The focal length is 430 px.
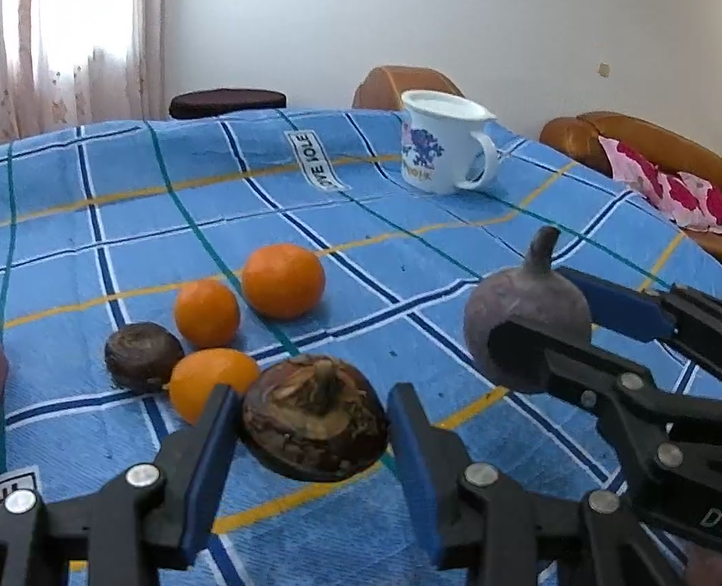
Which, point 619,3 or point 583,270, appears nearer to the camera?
point 583,270

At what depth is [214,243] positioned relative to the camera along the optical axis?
295mm

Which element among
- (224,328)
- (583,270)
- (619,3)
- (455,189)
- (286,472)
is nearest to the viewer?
(286,472)

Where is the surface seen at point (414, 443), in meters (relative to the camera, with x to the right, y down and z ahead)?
(0.013, 0.034, 0.092)

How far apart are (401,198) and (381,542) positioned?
34.1 cm

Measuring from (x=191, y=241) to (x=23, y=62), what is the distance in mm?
1395

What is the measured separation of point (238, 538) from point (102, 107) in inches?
83.71

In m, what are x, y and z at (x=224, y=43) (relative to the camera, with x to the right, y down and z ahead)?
(-0.768, -1.480, 2.091)

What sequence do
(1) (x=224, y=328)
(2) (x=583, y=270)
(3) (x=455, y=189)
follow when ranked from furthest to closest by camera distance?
(3) (x=455, y=189), (2) (x=583, y=270), (1) (x=224, y=328)

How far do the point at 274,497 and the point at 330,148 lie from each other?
38.5 cm

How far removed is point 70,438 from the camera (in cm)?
14.2

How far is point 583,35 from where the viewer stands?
84.20 inches

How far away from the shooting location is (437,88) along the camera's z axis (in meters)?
1.369

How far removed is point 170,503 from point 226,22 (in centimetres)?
264.8

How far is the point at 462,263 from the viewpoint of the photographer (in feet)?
1.020

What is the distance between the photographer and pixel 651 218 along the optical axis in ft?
1.149

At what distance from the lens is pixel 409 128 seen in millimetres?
423

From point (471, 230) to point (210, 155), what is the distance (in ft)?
0.851

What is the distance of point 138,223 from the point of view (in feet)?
1.008

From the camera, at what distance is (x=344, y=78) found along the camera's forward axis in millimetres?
2277

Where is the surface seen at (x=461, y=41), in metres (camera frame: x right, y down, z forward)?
(0.646, -1.503, 2.178)

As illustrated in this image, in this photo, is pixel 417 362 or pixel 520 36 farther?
pixel 520 36

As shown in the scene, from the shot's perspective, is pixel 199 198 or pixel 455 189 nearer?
pixel 199 198
